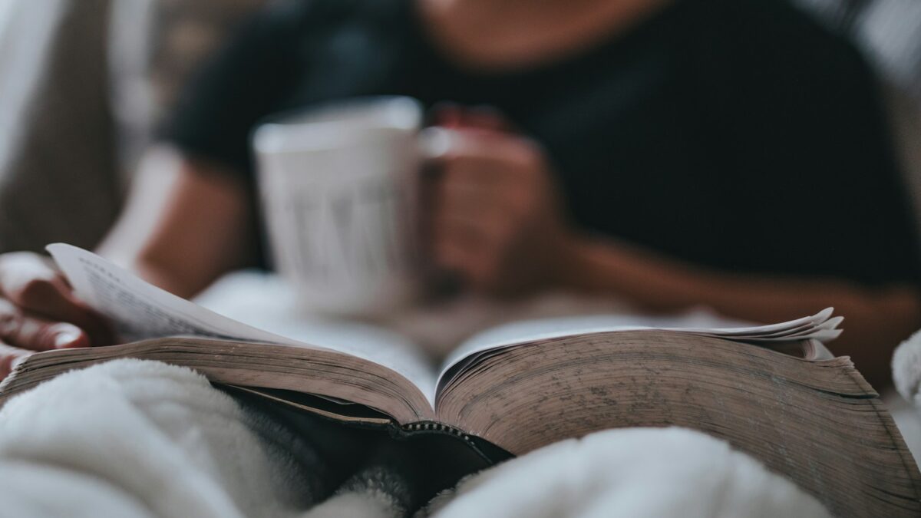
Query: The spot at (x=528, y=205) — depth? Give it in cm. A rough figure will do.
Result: Maybe 49 centimetres.
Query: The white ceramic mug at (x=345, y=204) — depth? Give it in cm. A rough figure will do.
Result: Maybe 41 centimetres.
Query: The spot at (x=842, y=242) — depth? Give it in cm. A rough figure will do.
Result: Maybe 50 centimetres.
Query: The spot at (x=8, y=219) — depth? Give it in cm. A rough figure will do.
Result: Maybe 52 centimetres.
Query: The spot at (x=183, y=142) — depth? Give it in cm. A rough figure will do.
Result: Maybe 60 centimetres.
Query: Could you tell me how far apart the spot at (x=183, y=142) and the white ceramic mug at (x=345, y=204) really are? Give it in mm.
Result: It comes to 248 millimetres.
